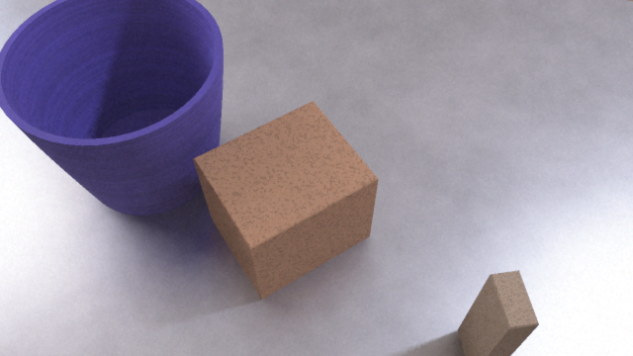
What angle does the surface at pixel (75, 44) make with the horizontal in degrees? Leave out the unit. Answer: 81
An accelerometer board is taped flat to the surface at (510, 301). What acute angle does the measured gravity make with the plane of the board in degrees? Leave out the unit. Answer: 90
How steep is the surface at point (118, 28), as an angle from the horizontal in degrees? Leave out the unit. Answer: 81
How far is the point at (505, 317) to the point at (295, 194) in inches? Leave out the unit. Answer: 6
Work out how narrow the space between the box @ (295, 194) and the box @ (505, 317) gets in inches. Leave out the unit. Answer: 4
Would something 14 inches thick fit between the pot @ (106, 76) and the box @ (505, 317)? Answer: no
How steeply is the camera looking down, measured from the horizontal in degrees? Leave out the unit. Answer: 56
